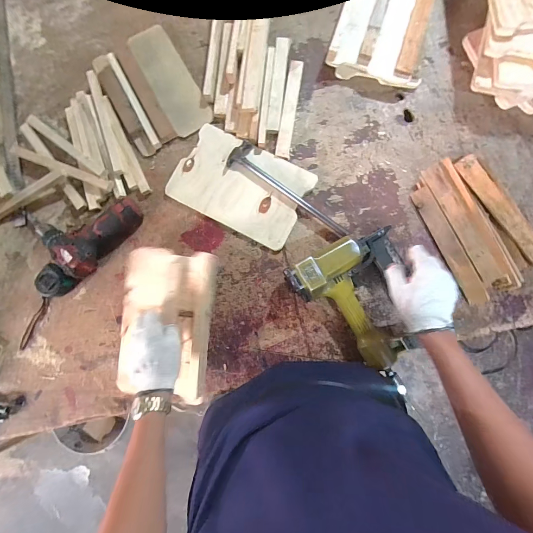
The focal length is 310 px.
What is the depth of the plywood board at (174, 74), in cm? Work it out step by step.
Opposite edges: (140, 32), (198, 130)
Real span ≈ 26.0 cm
Apparent span = √((198 − 140)² + (130 − 32)²) = 114 px
Distance = focal length × real span ÷ apparent span = 310 × 26.0 ÷ 114 = 70.7 cm
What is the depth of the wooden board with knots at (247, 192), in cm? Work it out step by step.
Opposite edges: (179, 161), (296, 221)
Real span ≈ 28.3 cm
Apparent span = √((296 − 179)² + (221 − 161)²) = 131 px
Distance = focal length × real span ÷ apparent span = 310 × 28.3 ÷ 131 = 67.0 cm
